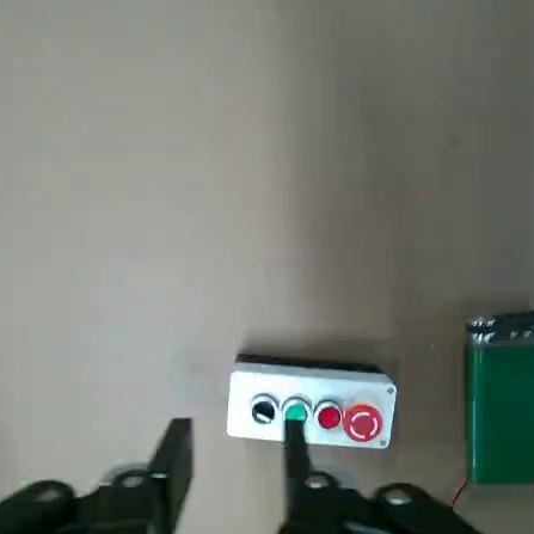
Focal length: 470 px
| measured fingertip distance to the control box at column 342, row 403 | 33.7 cm |
